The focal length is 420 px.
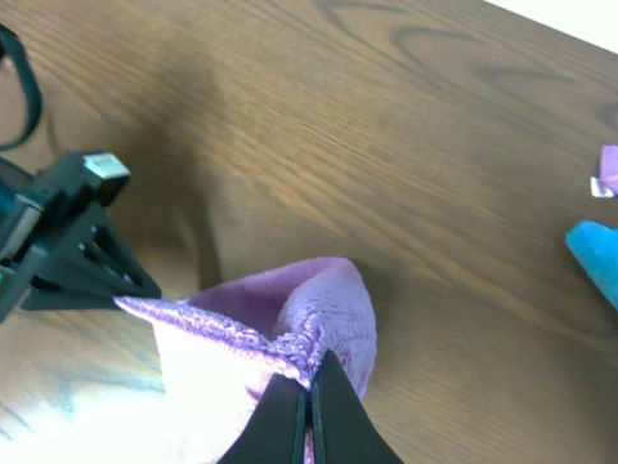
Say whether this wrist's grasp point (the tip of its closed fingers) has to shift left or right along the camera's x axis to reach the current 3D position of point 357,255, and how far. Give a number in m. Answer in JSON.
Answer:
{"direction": "right", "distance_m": 0.046}

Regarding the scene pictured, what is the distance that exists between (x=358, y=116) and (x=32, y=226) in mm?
316

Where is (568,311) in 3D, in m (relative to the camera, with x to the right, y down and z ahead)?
(0.236, 0.072, 0.380)

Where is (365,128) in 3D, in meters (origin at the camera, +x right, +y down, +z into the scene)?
(0.057, -0.106, 0.429)

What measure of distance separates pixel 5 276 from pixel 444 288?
0.329m

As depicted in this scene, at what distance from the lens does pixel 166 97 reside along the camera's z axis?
1.396ft

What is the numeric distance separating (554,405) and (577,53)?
389 mm

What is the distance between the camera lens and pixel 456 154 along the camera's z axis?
1.399 feet

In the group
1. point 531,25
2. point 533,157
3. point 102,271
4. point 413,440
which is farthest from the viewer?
point 531,25

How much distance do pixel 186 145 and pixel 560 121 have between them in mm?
395

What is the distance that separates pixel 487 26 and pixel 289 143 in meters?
0.283

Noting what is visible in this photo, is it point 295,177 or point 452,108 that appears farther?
point 452,108

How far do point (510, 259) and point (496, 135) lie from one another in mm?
134

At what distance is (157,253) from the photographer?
372mm

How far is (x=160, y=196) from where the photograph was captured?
15.35 inches

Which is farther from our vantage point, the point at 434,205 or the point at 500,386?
the point at 434,205

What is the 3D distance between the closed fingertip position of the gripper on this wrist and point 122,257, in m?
0.218

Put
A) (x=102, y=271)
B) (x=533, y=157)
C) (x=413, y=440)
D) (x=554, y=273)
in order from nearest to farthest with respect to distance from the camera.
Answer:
1. (x=102, y=271)
2. (x=413, y=440)
3. (x=554, y=273)
4. (x=533, y=157)

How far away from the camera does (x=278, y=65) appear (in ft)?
1.471

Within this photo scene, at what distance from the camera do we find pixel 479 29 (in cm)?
48.4

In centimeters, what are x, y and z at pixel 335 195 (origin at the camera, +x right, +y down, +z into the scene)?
(2.5, -3.5, 40.3)

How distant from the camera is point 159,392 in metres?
0.335

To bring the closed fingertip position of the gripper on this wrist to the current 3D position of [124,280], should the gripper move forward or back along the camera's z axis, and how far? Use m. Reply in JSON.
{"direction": "forward", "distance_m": 0.174}

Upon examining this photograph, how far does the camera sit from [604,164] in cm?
42.6

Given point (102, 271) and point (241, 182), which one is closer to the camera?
point (102, 271)

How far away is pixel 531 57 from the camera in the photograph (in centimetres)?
47.6

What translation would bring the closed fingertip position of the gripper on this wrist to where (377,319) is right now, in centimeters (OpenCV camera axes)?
(6.2, 4.2, 27.1)
